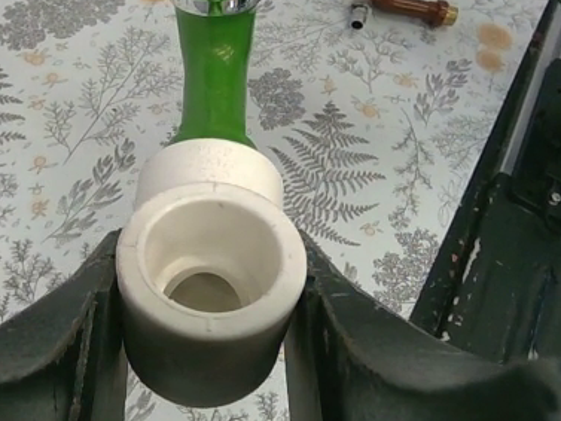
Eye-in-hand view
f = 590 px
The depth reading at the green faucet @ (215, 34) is 16 centimeters.
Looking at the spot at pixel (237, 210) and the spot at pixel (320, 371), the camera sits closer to the spot at pixel (320, 371).
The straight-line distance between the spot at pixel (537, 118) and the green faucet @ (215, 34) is 48 centimeters.
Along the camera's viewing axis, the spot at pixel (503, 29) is 64 centimeters out.
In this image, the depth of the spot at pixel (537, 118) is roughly 56 centimeters.
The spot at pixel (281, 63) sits 55 centimeters from the camera.
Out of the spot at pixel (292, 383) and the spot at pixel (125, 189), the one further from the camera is the spot at pixel (125, 189).
